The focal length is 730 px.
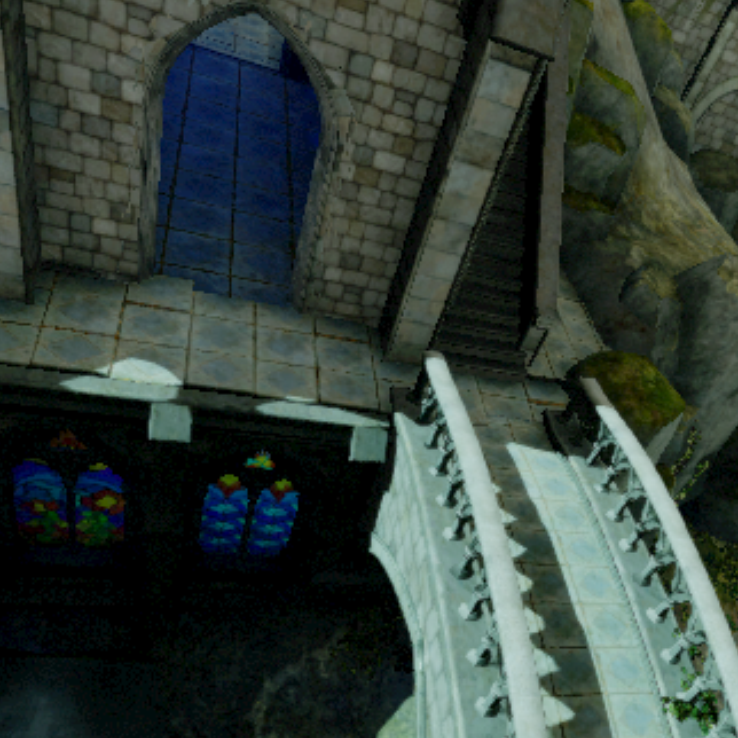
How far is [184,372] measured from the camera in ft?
42.7

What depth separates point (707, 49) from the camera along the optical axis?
27288mm

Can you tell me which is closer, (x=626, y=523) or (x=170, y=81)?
(x=626, y=523)

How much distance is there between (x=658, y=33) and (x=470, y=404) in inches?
617

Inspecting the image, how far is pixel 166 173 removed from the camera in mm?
17563

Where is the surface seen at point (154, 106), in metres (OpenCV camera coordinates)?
(-3.05, -3.81, 12.68)

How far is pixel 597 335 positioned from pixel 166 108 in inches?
454

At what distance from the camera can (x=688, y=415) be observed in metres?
17.1

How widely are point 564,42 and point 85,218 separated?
10050mm

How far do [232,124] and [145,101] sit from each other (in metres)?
7.95

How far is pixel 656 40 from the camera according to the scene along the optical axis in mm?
23042

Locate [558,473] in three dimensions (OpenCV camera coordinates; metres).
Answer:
(3.49, 1.92, 12.96)

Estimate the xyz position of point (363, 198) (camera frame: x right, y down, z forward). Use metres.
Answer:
(0.04, -2.84, 13.58)

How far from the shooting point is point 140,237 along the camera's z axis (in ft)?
45.5

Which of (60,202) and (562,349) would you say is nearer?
(60,202)

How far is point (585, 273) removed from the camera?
61.0 feet

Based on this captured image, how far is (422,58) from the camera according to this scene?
12148mm

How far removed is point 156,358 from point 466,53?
6.88 meters

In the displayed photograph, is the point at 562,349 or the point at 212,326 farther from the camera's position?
the point at 562,349

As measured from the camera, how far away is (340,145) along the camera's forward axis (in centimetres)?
1298

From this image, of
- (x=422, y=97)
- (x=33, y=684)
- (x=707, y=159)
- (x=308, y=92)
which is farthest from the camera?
(x=707, y=159)

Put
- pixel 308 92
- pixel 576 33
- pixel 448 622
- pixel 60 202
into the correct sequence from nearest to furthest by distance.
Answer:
1. pixel 448 622
2. pixel 60 202
3. pixel 576 33
4. pixel 308 92

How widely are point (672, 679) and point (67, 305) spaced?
11305 mm
